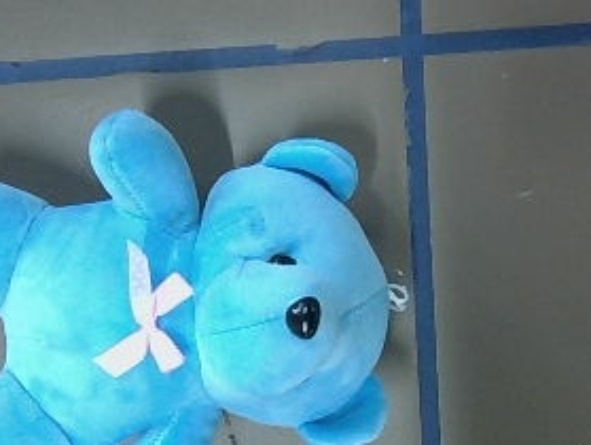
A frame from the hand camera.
Q1. The surface at 354,337 — depth?
A1. Roughly 42.6 centimeters

Q2. is the surface at 54,378 further away than 30 centimeters from cam
Write 1 for yes and 0 for no.
A2. 1

Q3. Where along the depth axis is the surface at 369,263, counting from the camera?
A3. Roughly 44.0 centimeters

Q4. how far away is the surface at 47,301 from the camera in this shot
A4. Roughly 43.7 centimeters

Q5. Estimate depth: the surface at 37,306.
A5. Roughly 43.8 centimeters

